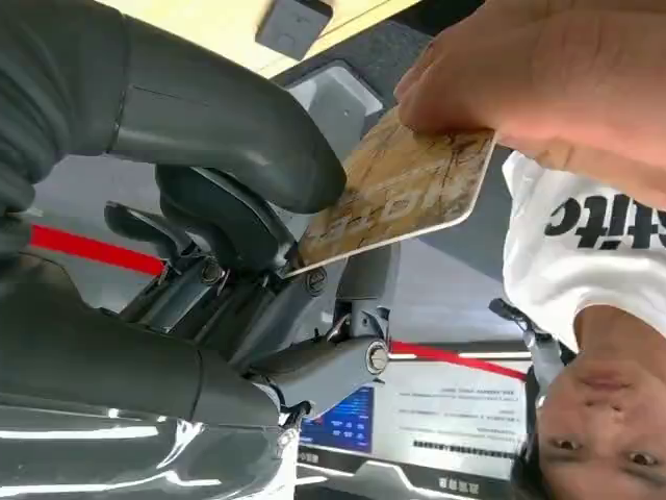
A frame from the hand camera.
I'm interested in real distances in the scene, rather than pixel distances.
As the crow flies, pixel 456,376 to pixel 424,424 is 0.98 m.
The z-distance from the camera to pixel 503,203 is 2.49 m.
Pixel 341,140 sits 1.57 m from the camera.
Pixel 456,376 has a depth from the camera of 7.27 m.
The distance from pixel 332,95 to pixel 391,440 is 7.24 m.
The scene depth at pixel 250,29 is 0.45 m.
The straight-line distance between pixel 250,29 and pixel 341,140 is 1.13 m.
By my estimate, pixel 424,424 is 7.41 m from the camera.
